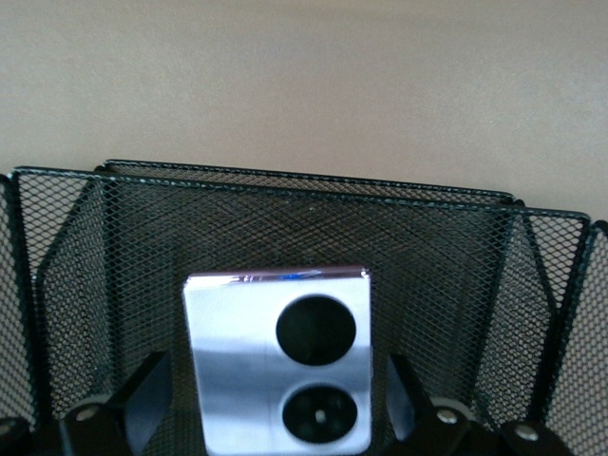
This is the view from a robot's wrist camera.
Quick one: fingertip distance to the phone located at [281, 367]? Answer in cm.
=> 2.9 cm.
